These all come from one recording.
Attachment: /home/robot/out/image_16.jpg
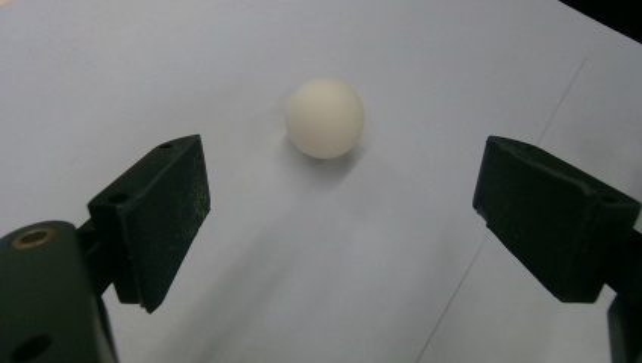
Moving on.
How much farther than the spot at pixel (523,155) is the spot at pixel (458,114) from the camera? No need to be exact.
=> 0.13 m
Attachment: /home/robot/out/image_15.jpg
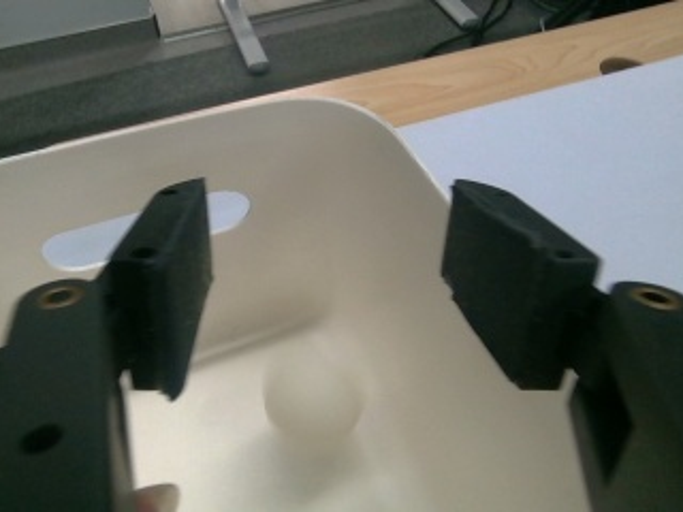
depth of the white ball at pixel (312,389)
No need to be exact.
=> 0.25 m
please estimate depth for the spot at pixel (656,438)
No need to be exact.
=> 0.06 m
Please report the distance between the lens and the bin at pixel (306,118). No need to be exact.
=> 0.16 m
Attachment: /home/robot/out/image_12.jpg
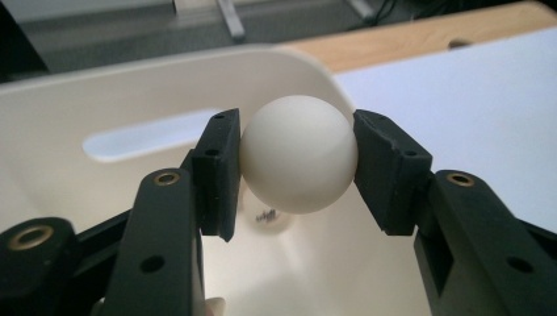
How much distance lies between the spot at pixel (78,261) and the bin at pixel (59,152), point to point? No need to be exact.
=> 0.12 m
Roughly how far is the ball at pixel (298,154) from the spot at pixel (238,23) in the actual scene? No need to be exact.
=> 1.59 m
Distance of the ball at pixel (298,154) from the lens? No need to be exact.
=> 0.10 m
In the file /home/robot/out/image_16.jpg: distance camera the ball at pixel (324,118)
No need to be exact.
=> 0.15 m
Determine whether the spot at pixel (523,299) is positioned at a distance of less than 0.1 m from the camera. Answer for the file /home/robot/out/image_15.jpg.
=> yep
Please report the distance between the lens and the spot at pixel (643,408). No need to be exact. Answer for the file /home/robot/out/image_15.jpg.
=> 0.06 m
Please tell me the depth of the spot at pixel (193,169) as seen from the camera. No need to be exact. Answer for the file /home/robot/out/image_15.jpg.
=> 0.16 m
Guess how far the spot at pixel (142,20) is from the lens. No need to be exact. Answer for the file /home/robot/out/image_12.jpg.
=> 1.51 m
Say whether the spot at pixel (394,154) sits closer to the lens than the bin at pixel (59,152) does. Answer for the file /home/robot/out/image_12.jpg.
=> yep
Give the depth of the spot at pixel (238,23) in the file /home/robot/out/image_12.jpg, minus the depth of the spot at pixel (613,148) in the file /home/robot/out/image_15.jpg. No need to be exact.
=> 1.12 m
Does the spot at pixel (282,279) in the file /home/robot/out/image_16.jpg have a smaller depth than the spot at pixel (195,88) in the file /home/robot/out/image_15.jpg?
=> yep
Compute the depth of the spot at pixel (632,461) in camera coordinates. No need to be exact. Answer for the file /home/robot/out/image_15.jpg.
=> 0.07 m
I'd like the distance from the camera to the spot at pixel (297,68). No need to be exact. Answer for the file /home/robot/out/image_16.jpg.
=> 0.21 m
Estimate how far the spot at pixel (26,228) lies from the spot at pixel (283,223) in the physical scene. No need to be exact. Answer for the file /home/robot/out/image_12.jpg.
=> 0.19 m
